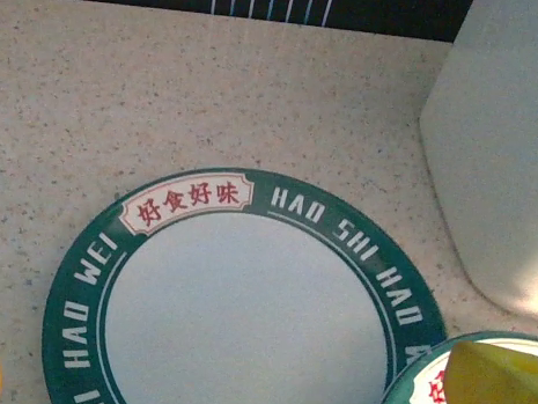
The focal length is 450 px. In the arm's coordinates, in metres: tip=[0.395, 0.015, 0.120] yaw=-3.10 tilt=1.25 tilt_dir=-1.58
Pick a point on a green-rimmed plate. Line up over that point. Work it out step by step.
Green-rimmed plate: at (236, 329)
Going straight down, the gripper lands: below the image
Gap right in the image ≈ 0.022 m
Gap up in the image ≈ 0.065 m
Image right, in the arm's axes = (cos(yaw), sin(yaw)) = (cos(-3.10), sin(-3.10)) = (-0.999, -0.042)
Image up, in the arm's axes = (-sin(yaw), cos(yaw)) = (0.042, -0.999)
Move = gap right × image right + gap up × image up = 0.022 × (-0.999, -0.042) + 0.065 × (0.042, -0.999) = (-0.019, -0.066) m
Target = tip + move = (0.395, 0.015) + (-0.019, -0.066) = (0.376, -0.051) m
Distance to move = √((-0.019)² + (-0.066)²) = 0.069 m
Already lined up (within 0.02 m)? 0.069 ≥ 0.02, so no
